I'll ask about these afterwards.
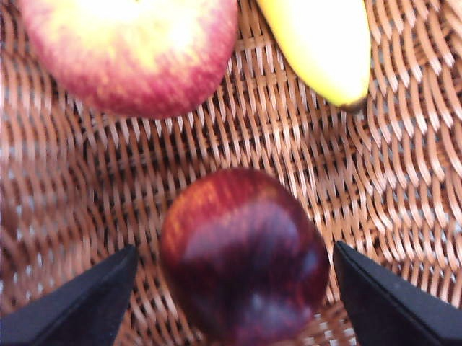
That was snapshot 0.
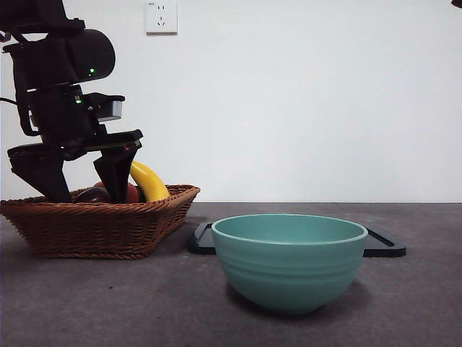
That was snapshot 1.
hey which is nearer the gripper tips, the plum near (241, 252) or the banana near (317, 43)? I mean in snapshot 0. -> plum
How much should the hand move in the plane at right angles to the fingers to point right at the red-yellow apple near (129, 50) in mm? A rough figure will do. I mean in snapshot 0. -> 31 left, 71 up
